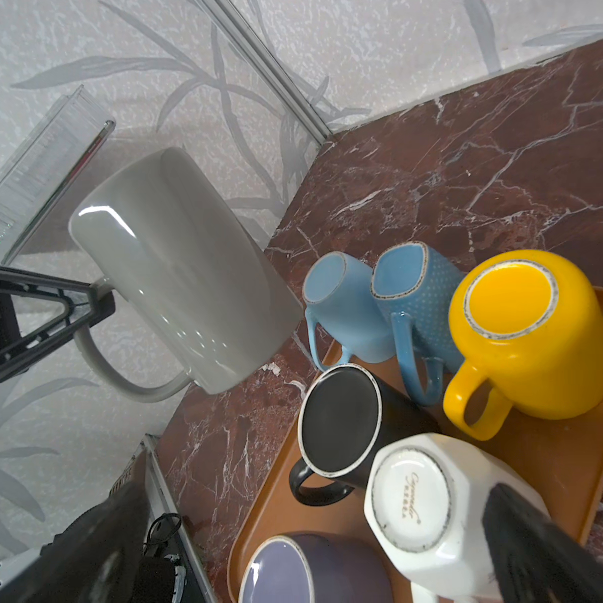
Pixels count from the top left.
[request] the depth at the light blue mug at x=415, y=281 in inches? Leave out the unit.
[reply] 9.9
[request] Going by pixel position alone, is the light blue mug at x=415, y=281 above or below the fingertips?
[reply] above
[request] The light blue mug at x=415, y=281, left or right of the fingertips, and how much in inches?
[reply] 3.2 to the right
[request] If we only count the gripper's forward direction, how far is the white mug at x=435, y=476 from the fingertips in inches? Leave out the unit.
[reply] 2.2
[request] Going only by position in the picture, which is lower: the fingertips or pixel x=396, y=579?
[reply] pixel x=396, y=579
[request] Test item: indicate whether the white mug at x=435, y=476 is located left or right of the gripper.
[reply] right
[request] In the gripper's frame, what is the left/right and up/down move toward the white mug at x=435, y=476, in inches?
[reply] 2.6 to the right and 2.5 down
